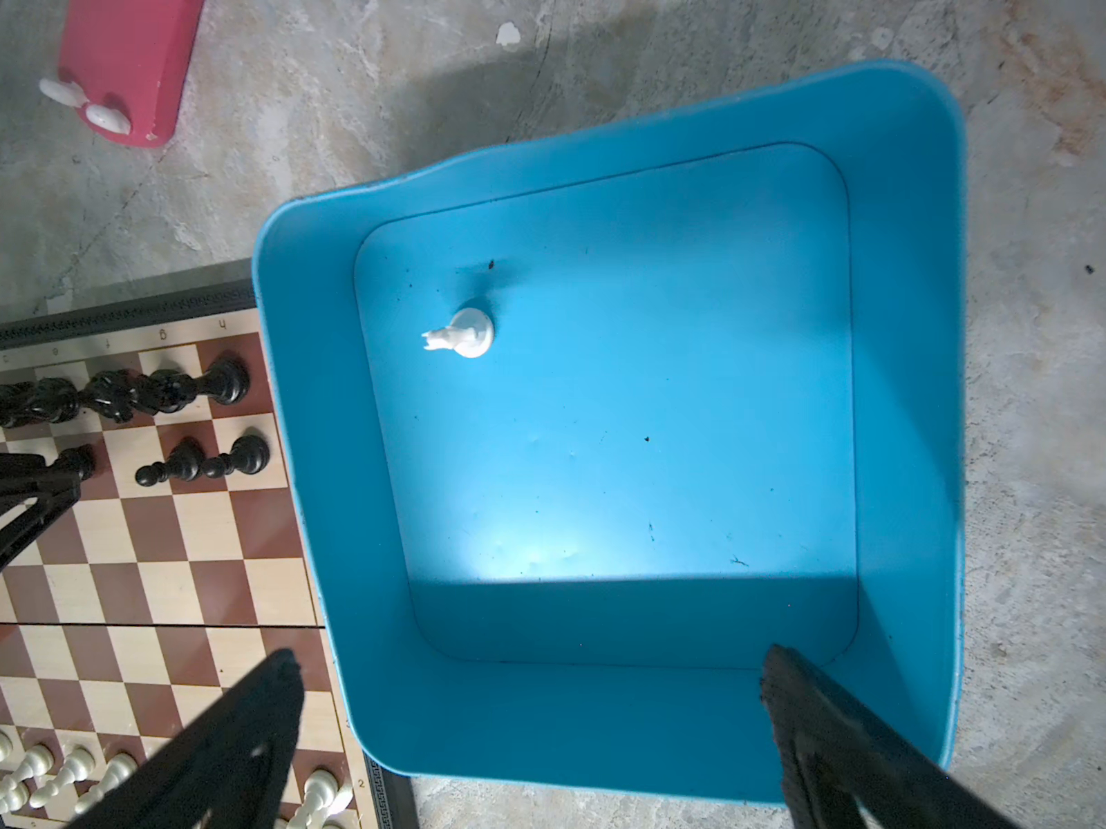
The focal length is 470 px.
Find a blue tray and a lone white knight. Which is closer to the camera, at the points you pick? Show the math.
Blue tray: pixel (911, 360), depth ≈ 12.7 cm
Lone white knight: pixel (462, 334), depth ≈ 16.2 cm
Comparison: 12.7 < 16.2
Closer to the camera: blue tray
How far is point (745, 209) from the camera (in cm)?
16.1
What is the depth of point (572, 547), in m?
0.196
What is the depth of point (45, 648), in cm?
25.2
